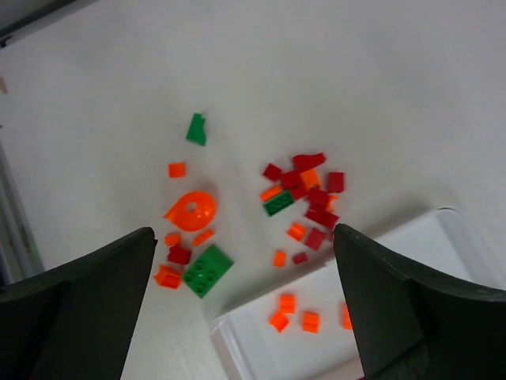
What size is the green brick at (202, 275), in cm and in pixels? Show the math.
Actual span: about 4.8 cm
Endpoints: (191, 288), (222, 253)
Span in the image = sqrt((222 - 191)^2 + (288 - 253)^2) = 47 px
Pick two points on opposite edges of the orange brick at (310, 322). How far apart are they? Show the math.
Actual span: about 1.9 cm
Endpoints: (310, 331), (312, 312)
Span in the image = sqrt((312 - 310)^2 + (331 - 312)^2) = 19 px
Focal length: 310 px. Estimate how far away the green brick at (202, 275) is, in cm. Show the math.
Depth = focal length * actual span / span in the image = 310 * 4.8 / 47 = 31.7 cm
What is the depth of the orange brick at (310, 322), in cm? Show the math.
Depth = focal length * actual span / span in the image = 310 * 1.9 / 19 = 31.0 cm
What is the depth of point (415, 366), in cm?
7.5
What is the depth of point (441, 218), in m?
0.319
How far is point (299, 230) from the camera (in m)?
0.332
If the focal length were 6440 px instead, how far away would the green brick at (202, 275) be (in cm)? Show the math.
Depth = focal length * actual span / span in the image = 6440 * 4.8 / 47 = 657.7 cm
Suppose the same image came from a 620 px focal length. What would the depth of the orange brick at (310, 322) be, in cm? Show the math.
Depth = focal length * actual span / span in the image = 620 * 1.9 / 19 = 62.0 cm
